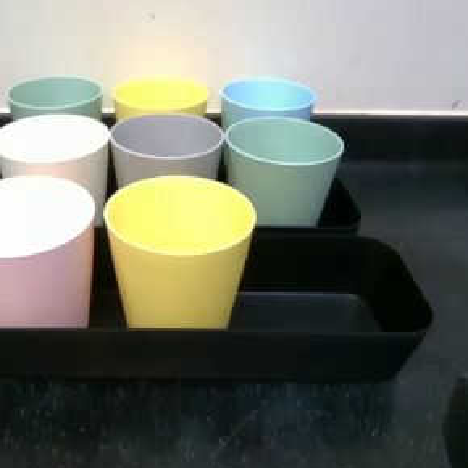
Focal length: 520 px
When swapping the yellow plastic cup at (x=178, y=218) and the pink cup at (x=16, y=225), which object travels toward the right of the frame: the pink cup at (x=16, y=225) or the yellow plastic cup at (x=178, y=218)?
the pink cup
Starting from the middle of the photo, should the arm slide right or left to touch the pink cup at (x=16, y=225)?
left
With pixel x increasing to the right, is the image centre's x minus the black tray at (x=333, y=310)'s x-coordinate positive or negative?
negative
